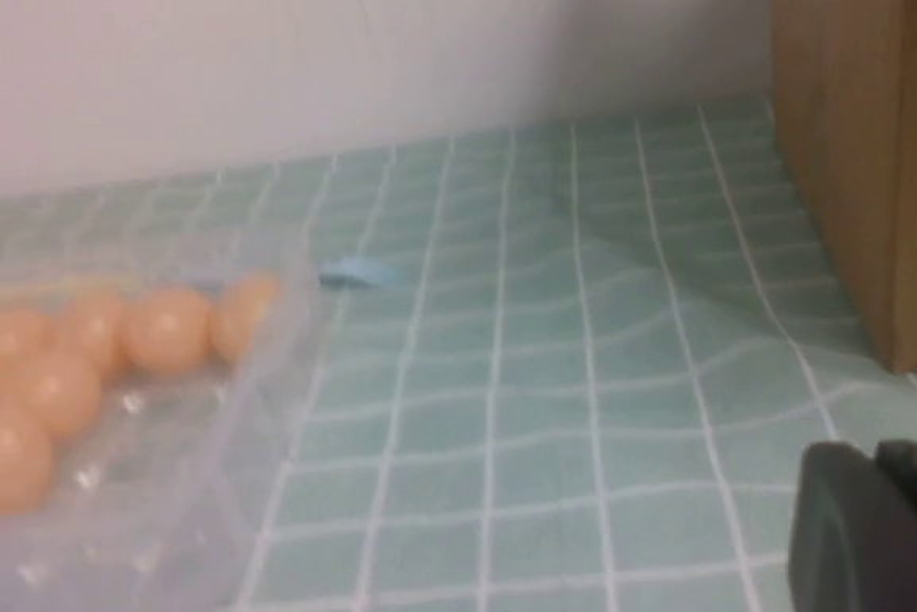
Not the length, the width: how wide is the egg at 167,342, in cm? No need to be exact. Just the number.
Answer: 4
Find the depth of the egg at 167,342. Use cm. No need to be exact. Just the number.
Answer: 49
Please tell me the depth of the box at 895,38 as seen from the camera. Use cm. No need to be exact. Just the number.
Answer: 35
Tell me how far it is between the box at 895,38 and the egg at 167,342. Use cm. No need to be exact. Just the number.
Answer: 36
